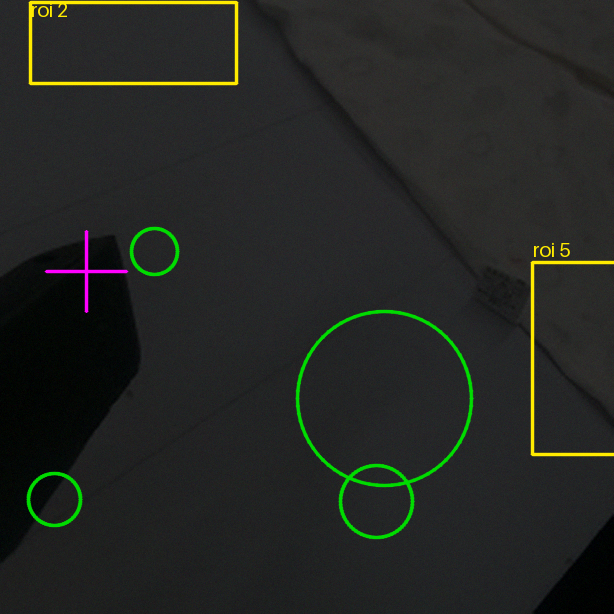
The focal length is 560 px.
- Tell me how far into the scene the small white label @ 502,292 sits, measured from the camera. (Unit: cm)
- 20.6 cm
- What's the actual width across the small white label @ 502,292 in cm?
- 1.9 cm
